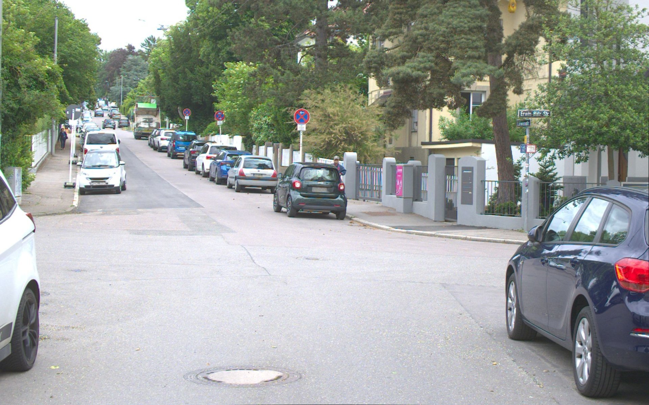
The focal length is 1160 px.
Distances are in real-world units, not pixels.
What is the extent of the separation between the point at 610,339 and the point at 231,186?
40761 mm

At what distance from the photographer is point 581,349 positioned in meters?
8.68

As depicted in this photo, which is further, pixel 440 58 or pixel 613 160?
pixel 613 160

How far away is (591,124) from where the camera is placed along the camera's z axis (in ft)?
87.9

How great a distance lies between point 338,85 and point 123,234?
26.9 meters

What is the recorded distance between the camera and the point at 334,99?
156 ft

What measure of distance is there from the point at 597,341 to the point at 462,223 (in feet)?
76.3

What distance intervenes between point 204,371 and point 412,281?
7.31 meters

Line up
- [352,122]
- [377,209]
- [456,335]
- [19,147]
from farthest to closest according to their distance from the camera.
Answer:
[352,122] → [377,209] → [19,147] → [456,335]

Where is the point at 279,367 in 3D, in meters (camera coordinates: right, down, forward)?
(-0.34, 1.32, 9.13)

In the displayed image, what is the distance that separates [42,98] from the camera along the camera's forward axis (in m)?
32.2

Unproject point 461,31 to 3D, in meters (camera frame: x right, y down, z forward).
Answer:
(3.60, -4.28, 29.90)

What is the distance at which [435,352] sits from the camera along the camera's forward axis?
32.9 ft

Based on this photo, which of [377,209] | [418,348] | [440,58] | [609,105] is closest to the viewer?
[418,348]

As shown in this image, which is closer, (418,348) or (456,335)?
(418,348)

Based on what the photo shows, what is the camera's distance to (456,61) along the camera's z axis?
30.4m

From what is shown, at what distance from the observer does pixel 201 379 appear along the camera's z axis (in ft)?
28.0

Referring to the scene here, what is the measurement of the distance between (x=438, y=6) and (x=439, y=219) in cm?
576

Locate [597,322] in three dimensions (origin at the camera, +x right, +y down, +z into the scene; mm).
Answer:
(1944, 872, 8191)

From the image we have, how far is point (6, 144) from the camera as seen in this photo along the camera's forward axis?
1248 inches

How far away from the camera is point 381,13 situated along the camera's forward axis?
58694mm

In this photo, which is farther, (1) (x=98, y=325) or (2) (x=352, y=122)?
(2) (x=352, y=122)

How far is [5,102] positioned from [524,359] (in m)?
24.1
